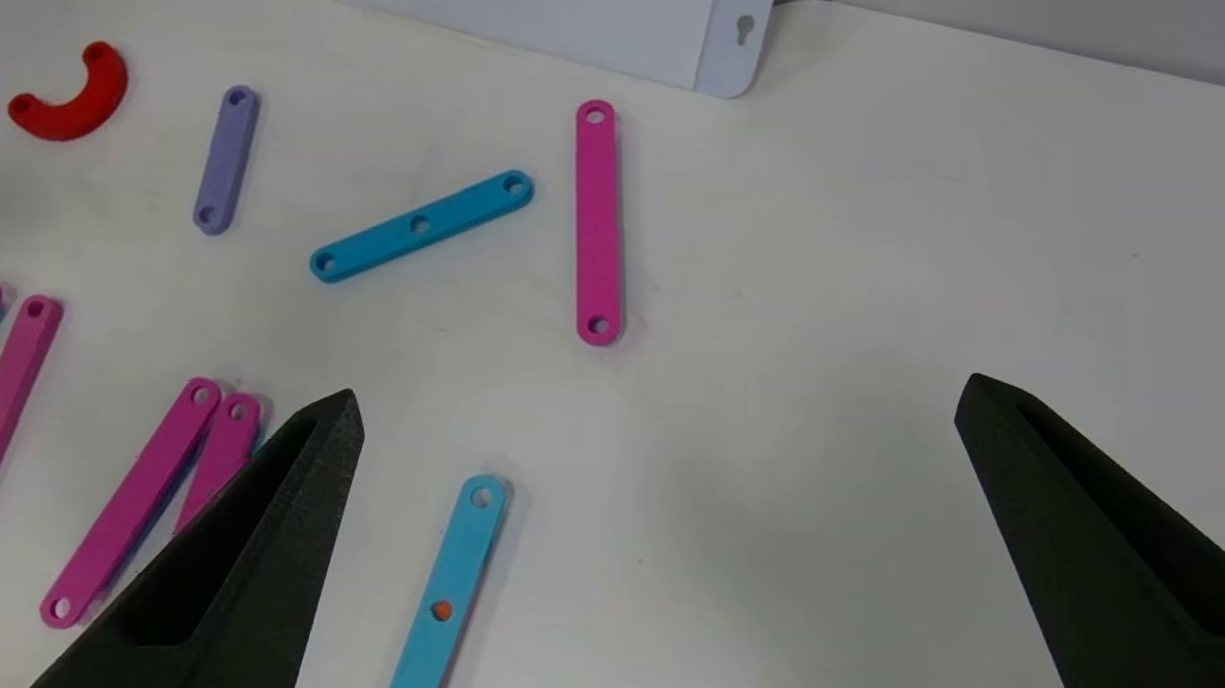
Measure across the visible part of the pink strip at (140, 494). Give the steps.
Real size ≈ 12.9 cm
Endpoints: (53, 626), (215, 383)
Apparent size = √((215 − 53)² + (626 − 383)²) = 292 px
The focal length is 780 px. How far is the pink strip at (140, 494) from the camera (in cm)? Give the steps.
Distance = focal length × real size ÷ apparent size = 780 × 12.9 ÷ 292 = 34.5 cm
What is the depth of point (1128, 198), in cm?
35.9
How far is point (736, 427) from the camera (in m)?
0.349
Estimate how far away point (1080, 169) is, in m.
0.365
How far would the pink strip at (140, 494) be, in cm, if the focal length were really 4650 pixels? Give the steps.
Distance = focal length × real size ÷ apparent size = 4650 × 12.9 ÷ 292 = 205.4 cm
